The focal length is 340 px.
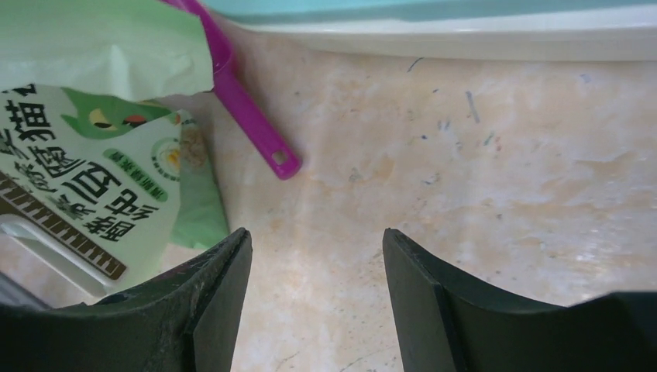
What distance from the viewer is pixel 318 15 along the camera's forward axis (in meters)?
0.181

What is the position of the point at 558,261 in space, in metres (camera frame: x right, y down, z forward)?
(0.144, 0.046, 0.208)

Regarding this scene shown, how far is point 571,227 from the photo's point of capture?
20.6 cm

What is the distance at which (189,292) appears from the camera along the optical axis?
80mm

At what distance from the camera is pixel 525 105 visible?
221mm

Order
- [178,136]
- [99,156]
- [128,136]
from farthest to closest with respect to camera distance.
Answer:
1. [178,136]
2. [128,136]
3. [99,156]

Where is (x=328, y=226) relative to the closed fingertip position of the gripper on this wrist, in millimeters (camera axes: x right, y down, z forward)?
(3, 12, 133)

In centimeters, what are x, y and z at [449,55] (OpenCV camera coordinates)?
(8.2, -9.1, 22.7)

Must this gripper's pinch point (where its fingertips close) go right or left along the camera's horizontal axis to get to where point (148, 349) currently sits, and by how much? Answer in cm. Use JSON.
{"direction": "left", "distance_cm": 2.9}

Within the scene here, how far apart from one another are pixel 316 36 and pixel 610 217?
207mm

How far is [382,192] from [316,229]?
6.6cm

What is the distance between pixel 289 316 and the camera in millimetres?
294

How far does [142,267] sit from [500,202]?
0.239 meters

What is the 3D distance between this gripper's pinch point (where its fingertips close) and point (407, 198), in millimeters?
123

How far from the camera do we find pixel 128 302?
70 millimetres

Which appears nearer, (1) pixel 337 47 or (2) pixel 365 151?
(1) pixel 337 47

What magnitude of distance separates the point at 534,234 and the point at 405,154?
0.334 feet

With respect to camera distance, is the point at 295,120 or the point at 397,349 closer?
the point at 397,349

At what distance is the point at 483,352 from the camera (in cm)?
5.9

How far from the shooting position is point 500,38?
157 millimetres

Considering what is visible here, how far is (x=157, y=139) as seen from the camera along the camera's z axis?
0.894 ft

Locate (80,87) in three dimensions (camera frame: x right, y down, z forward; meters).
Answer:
(-0.133, -0.054, 0.178)

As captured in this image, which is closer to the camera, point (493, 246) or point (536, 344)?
point (536, 344)

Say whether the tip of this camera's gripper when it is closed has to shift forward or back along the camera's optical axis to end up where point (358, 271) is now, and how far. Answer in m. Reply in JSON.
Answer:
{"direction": "forward", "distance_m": 0.119}

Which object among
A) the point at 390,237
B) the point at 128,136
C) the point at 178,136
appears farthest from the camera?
the point at 178,136

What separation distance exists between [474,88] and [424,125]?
4.2 cm

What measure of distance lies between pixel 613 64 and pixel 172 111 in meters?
0.347
